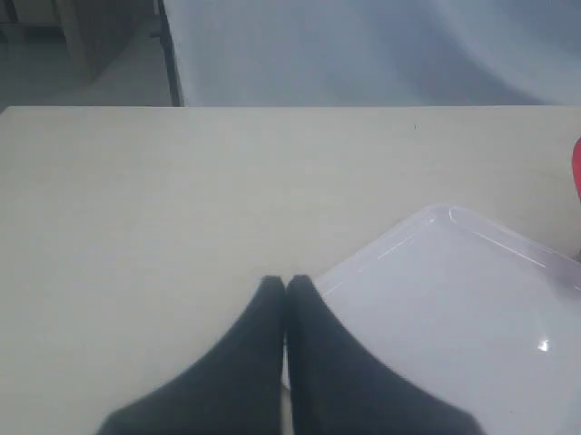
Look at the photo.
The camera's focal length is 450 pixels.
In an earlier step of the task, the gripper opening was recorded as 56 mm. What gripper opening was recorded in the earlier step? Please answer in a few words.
56 mm
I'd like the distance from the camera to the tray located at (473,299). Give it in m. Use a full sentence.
In this image, the depth of the tray located at (473,299) is roughly 0.355 meters.
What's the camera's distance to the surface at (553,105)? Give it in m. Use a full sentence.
The surface at (553,105) lies at roughly 0.808 meters from the camera.
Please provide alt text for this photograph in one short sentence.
A white tray rests on a pale tabletop behind the dark jaws of a gripper.
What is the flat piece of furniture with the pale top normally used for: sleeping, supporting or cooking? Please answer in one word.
Supporting
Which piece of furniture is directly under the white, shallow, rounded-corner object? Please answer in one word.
Table
